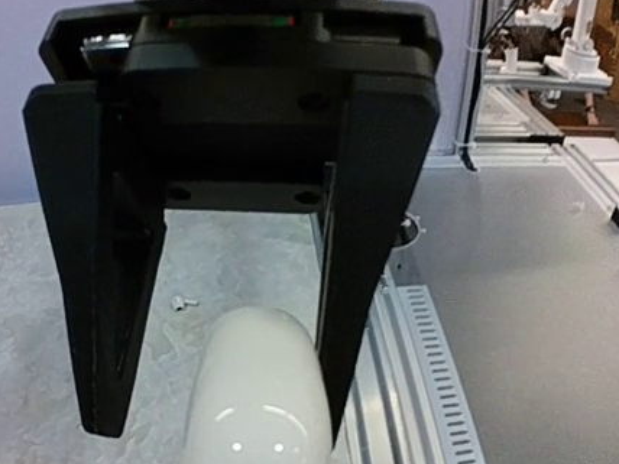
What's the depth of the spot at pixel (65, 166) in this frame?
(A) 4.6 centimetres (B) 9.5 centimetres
(B)
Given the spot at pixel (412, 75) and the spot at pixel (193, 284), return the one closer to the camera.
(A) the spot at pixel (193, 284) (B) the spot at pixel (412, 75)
(B)
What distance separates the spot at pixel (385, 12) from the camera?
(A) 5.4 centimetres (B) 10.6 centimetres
(B)
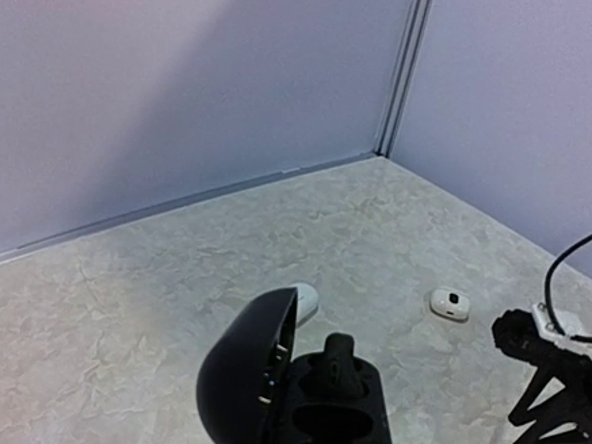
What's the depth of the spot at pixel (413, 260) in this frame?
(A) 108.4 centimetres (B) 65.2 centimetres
(B)
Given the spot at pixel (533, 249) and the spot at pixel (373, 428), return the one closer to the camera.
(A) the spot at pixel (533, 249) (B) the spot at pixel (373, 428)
(B)
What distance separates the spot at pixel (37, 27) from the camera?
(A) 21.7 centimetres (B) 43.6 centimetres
(B)
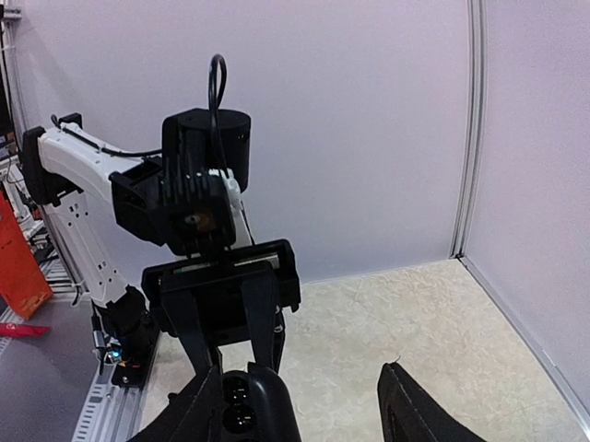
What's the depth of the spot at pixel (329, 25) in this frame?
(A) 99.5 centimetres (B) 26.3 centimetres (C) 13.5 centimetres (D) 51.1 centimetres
(D)
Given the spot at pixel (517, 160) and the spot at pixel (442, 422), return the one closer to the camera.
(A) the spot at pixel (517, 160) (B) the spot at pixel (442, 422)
(B)
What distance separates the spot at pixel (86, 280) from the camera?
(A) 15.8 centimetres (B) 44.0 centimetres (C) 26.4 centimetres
(B)
